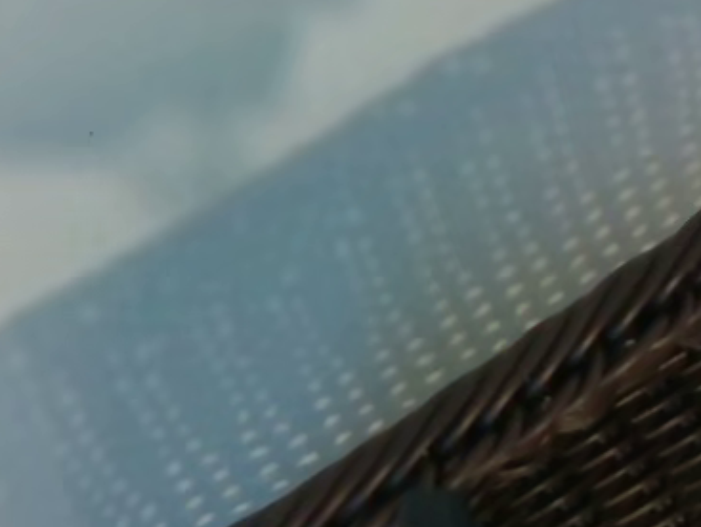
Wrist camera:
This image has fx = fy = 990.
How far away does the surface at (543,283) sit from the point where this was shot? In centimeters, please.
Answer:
26.1
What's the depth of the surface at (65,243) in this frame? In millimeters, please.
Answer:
233
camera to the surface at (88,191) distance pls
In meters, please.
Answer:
0.235
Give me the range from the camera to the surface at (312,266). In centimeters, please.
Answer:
25.0
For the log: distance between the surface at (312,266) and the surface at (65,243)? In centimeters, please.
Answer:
6.0
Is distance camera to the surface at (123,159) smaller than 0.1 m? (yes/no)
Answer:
No.
